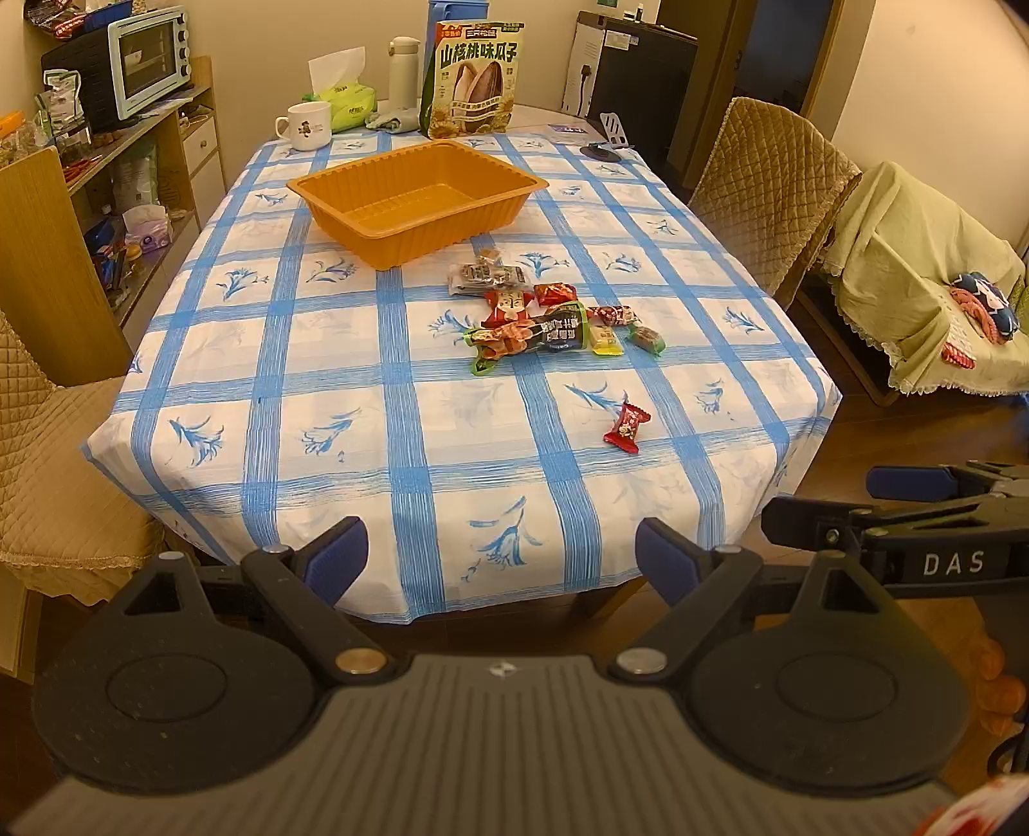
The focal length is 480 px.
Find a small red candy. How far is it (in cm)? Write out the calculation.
Location: (623, 433)
Edge pixels: (619, 447), (639, 407)
Apparent size = √((639 - 619)² + (447 - 407)²) = 45 px
True size ≈ 3.7 cm
Depth = focal length × true size / apparent size = 480 × 3.7 / 45 = 39.5 cm
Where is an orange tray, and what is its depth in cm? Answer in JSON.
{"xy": [402, 204], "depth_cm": 61.6}
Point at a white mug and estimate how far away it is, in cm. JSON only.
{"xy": [309, 132], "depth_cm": 71.6}
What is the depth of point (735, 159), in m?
1.029
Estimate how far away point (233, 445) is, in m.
0.340
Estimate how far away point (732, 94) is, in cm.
229.3
